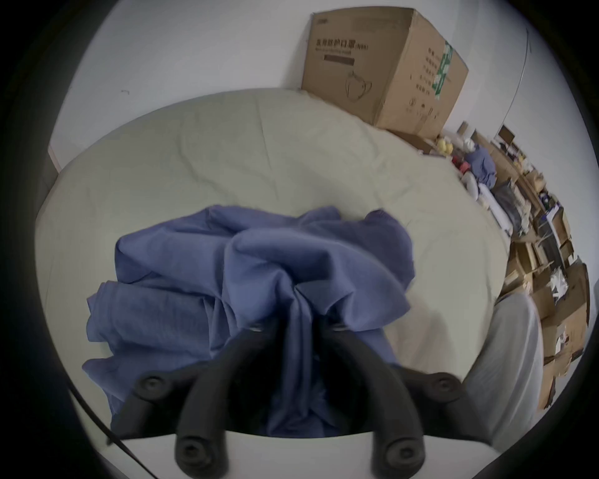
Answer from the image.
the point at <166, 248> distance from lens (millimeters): 140
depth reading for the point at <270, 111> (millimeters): 433
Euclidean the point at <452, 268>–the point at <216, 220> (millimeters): 349
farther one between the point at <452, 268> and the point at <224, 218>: point at <452, 268>
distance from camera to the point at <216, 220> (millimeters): 173
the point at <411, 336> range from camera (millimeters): 158
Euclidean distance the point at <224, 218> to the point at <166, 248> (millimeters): 67
